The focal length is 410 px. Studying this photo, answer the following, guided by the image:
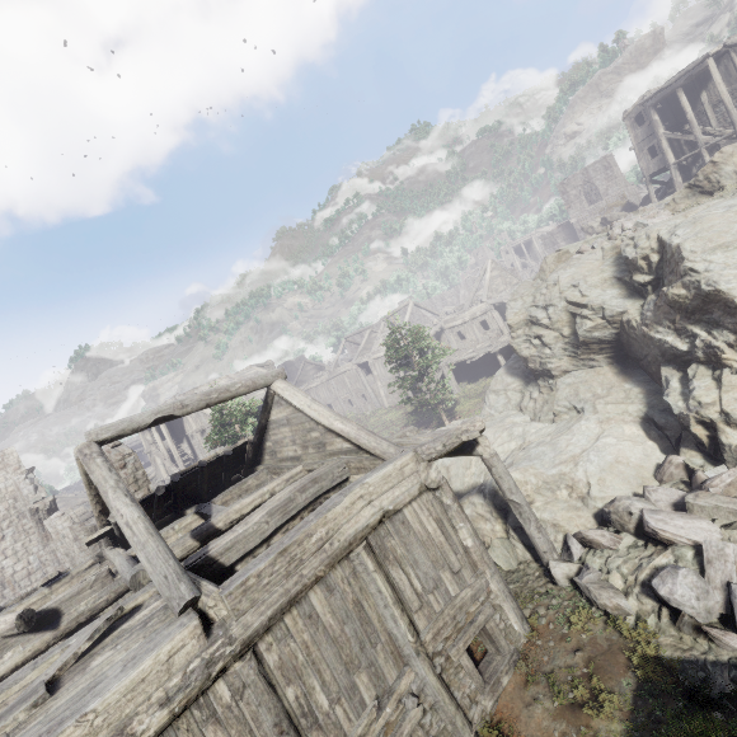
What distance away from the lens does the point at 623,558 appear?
899 cm

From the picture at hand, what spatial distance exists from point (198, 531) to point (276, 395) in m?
4.03

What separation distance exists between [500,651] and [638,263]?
36.3 feet

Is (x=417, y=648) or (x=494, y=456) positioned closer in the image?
(x=417, y=648)

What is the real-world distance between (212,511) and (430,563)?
6.17 meters

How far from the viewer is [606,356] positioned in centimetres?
1442

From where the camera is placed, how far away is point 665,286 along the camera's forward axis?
11.2 metres

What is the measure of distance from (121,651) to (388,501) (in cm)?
458

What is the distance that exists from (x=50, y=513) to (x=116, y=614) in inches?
775

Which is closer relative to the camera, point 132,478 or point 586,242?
point 132,478

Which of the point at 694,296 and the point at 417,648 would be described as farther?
the point at 694,296

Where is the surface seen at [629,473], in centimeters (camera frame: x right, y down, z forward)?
(704, 283, 1108)

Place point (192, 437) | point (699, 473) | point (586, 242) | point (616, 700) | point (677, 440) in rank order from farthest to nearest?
point (192, 437) → point (586, 242) → point (677, 440) → point (699, 473) → point (616, 700)

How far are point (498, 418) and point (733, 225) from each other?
1080 cm

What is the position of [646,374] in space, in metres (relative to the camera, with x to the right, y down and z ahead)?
(8.93, 0.19, 13.16)

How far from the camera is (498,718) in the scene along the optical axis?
781 centimetres

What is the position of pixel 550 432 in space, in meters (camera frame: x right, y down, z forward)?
(6.52, 2.30, 14.65)

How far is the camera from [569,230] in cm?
5111

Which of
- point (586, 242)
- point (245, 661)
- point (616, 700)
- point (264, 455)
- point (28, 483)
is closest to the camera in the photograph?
point (245, 661)

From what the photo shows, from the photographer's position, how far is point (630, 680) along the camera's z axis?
286 inches

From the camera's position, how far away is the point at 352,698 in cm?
647

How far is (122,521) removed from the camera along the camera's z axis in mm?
7253

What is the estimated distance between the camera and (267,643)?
5.99 meters
